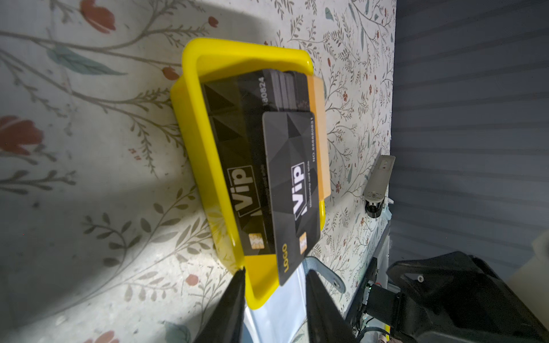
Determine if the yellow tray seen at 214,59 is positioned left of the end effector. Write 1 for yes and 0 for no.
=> 1
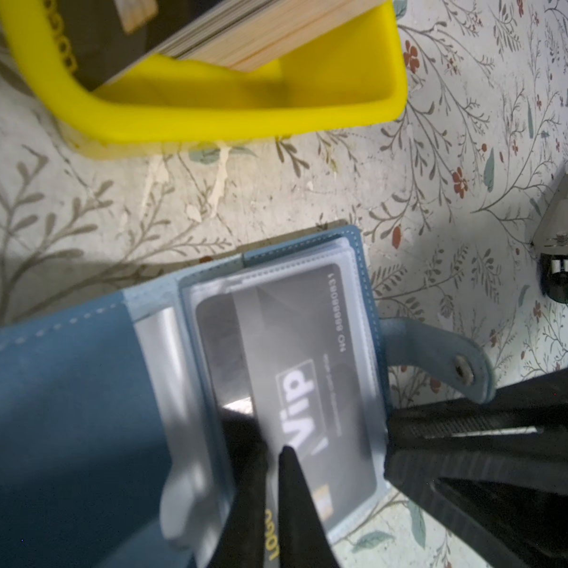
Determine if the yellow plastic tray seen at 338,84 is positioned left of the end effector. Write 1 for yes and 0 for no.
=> 0
